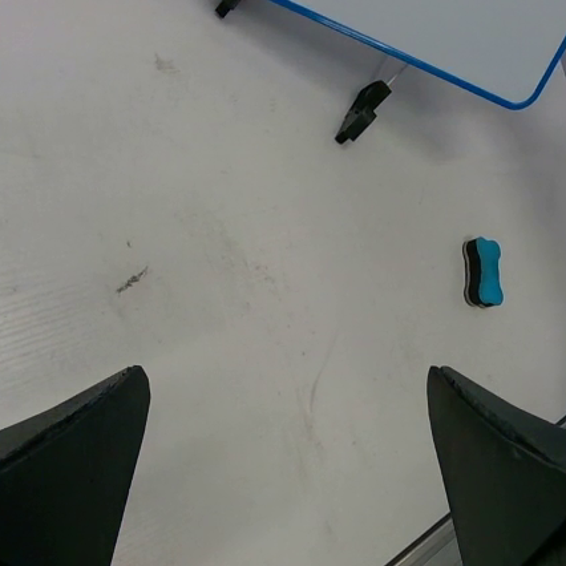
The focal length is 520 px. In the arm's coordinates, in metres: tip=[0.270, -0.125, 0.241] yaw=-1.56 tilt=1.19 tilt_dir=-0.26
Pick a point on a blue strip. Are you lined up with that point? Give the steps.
Blue strip: at (360, 37)
Where the gripper would land if it went straight down: (104, 409)
Offset right in the picture ≈ 0.152 m
Offset up in the picture ≈ 0.300 m
Picture right, in the arm's axes = (cos(yaw), sin(yaw)) = (cos(-1.56), sin(-1.56)) = (0.011, -1.000)
Picture up, in the arm's axes = (-sin(yaw), cos(yaw)) = (1.000, 0.011)
Move = offset right · picture right + offset up · picture up = 0.152 · (0.011, -1.000) + 0.300 · (1.000, 0.011) = (0.302, -0.149) m
Target = tip + move = (0.270, -0.125) + (0.302, -0.149) = (0.572, -0.274) m
Length of the move = √(0.302² + (-0.149)²) = 0.337 m
Lined up (within 0.02 m)? 0.337 ≥ 0.02, so no
